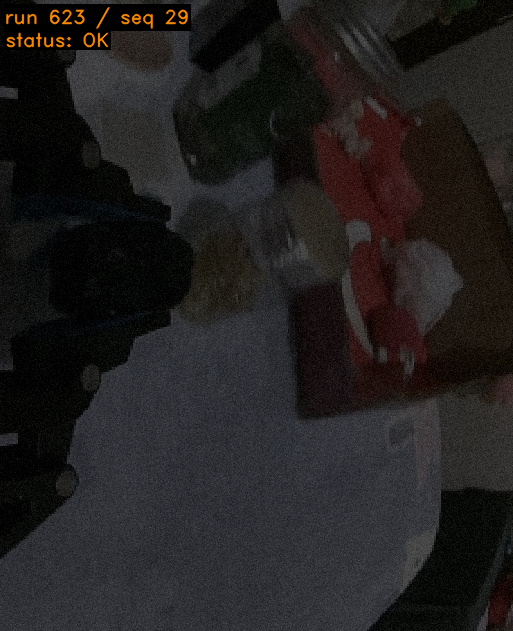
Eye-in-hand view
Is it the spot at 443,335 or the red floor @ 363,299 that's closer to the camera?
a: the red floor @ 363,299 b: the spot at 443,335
a
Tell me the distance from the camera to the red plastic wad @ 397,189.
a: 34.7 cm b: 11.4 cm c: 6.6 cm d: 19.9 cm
a
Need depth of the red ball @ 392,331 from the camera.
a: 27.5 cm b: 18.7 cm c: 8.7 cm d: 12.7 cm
a
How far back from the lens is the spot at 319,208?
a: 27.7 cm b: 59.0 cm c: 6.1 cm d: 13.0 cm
d
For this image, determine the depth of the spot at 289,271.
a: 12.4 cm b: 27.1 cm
a
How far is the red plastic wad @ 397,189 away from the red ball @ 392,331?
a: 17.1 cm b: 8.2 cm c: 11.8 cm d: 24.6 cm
a
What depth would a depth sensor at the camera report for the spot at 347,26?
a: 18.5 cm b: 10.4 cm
b
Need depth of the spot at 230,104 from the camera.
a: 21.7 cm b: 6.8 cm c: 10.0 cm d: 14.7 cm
d
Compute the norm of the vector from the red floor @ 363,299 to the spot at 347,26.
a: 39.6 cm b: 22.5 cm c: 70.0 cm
b
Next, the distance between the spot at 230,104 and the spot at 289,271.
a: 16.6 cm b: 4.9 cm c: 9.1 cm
c
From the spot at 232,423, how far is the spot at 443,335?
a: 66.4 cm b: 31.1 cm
b
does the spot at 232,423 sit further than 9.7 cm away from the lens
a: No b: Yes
b
